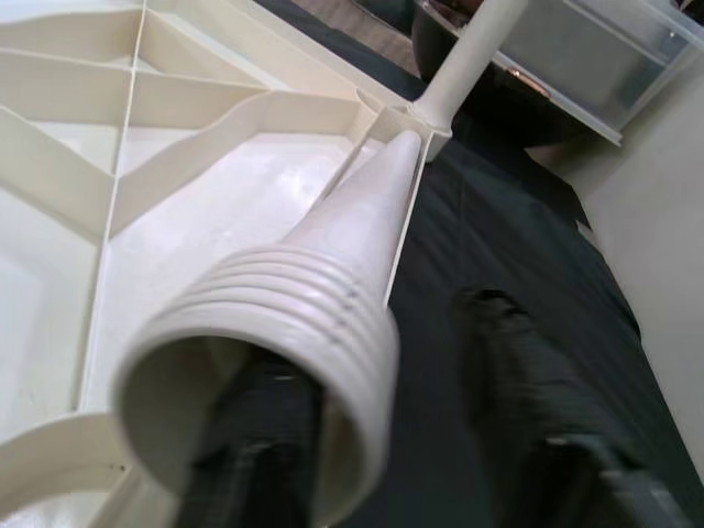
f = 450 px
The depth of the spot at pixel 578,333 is 13.7 in.
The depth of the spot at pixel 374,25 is 38.2 in.
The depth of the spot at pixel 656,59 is 22.5 in.
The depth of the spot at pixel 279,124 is 12.4 in.
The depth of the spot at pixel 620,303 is 17.5 in.
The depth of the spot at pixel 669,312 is 16.3 in.
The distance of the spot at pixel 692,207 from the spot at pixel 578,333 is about 9.3 in.
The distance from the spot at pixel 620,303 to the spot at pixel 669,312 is 1.6 in.
